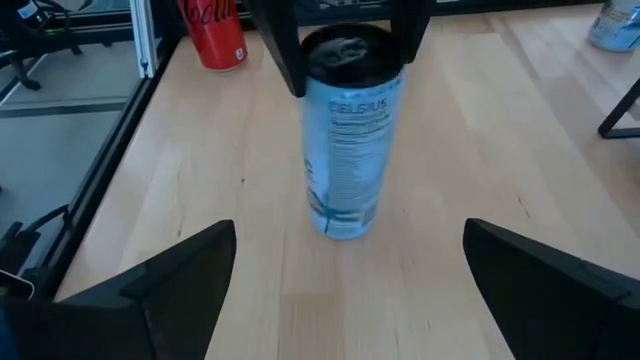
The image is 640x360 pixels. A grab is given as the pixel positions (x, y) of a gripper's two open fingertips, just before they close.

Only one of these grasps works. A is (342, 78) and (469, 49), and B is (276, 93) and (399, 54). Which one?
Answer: B

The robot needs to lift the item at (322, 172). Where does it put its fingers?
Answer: [[274, 101], [420, 95]]

